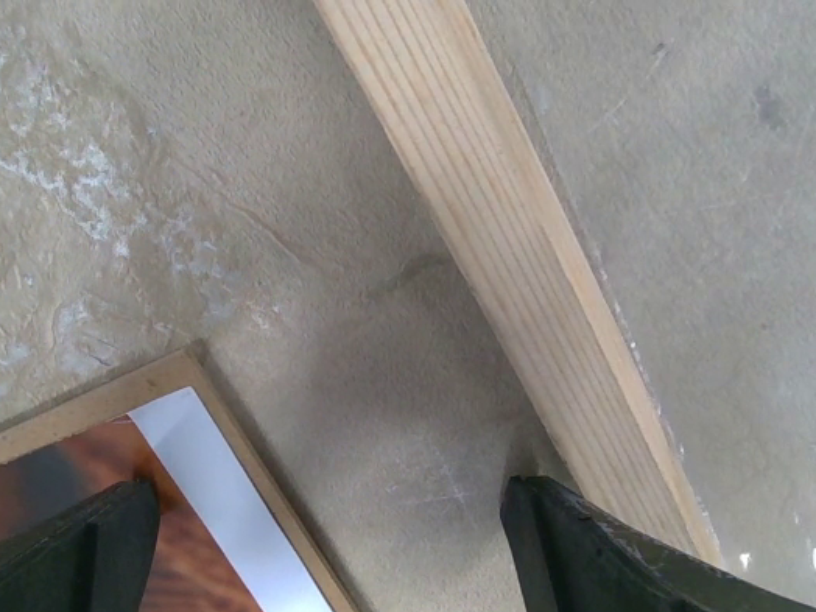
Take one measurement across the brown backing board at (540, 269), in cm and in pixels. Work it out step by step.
True size ≈ 2.1 cm
Opposite edges: (480, 303), (579, 248)
Size in pixels = √((579 - 480)² + (303 - 248)²) = 113 px
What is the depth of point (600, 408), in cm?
13.4
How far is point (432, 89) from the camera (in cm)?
10.7
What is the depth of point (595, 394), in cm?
13.3
